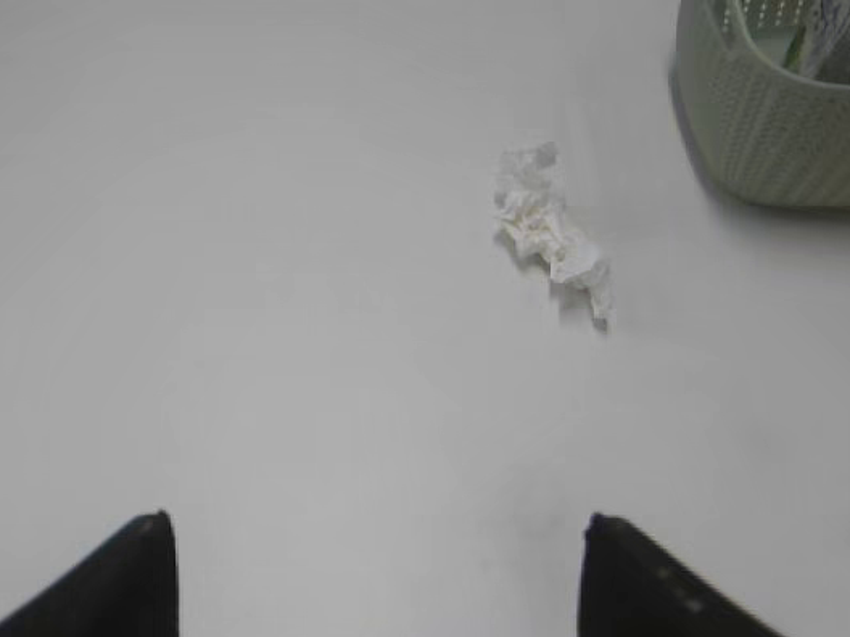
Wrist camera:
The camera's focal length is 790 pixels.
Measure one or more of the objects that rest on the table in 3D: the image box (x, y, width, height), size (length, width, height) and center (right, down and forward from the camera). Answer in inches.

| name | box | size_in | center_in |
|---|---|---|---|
| crumpled white tissue | [496, 142, 116, 180] | [4.0, 1.5, 1.6] | [2.3, -1.7, 15.6] |

